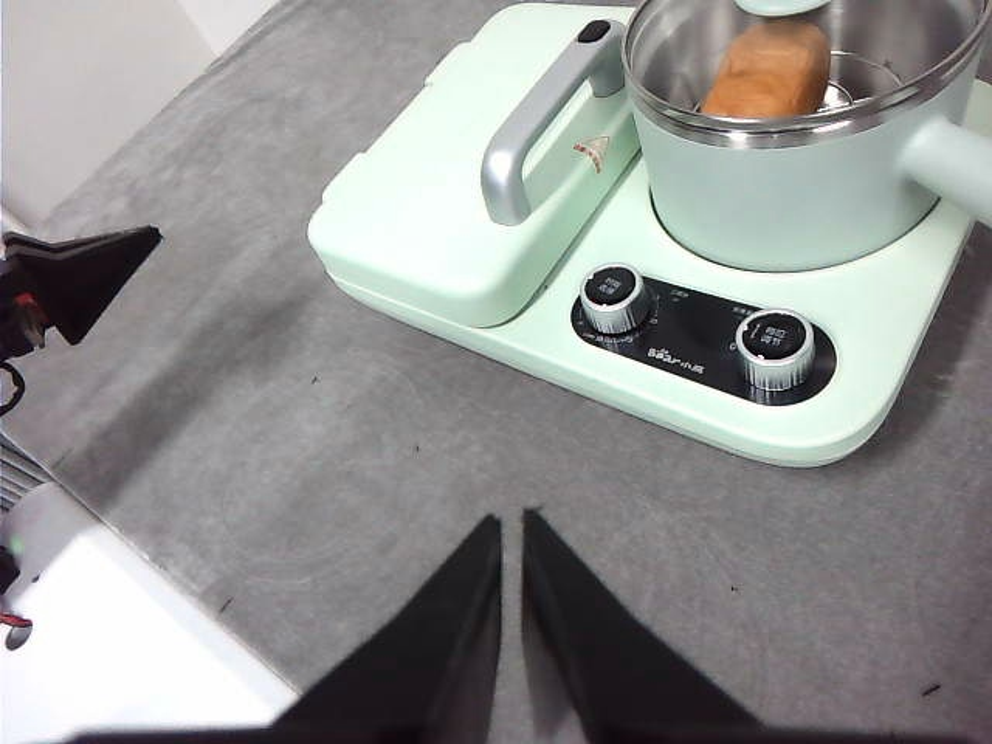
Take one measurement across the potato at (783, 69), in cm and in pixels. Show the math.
True size ≈ 5.5 cm
Endpoints: (719, 69), (830, 69)
Size in pixels = 830 − 719 = 111 px
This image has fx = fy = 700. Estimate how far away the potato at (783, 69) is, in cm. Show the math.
Depth = focal length × true size ÷ size in pixels = 700 × 5.5 ÷ 111 = 34.7 cm
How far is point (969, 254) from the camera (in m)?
0.389
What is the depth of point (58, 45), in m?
1.276
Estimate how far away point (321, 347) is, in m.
0.515
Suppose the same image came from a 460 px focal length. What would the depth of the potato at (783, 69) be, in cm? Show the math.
Depth = focal length × true size ÷ size in pixels = 460 × 5.5 ÷ 111 = 22.8 cm
